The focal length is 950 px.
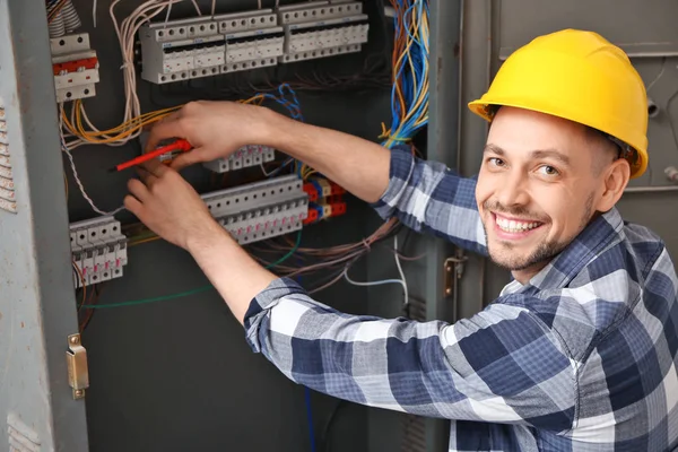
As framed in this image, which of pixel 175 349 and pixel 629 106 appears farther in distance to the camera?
pixel 175 349

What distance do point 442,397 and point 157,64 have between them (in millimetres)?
941

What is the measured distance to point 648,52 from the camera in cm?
225

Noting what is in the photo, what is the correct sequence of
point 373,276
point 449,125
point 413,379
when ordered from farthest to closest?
point 373,276
point 449,125
point 413,379

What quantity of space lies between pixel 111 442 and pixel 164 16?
3.34 feet

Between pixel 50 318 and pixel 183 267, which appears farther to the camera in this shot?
pixel 183 267

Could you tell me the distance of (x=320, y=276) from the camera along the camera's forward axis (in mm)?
2648

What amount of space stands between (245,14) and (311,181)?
0.51 m

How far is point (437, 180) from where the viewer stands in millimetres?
2232

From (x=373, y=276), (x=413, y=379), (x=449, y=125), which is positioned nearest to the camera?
(x=413, y=379)

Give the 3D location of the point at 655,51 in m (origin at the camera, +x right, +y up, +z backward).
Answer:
(0.75, 0.41, -2.26)

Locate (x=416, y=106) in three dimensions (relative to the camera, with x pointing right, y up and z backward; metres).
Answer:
(0.19, 0.30, -2.39)

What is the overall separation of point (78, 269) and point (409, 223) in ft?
2.58

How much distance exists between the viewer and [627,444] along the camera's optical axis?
1.66 m

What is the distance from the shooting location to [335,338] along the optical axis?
1.73 metres

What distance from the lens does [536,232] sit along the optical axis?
1.75 m

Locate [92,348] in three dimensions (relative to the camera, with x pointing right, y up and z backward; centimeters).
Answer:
(-57, -28, -221)

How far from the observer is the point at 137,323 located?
2.28 meters

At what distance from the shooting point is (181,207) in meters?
1.98

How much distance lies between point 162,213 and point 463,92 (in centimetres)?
78

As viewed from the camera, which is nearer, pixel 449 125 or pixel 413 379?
pixel 413 379

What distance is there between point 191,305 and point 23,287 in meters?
0.68

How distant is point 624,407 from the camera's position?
1632mm
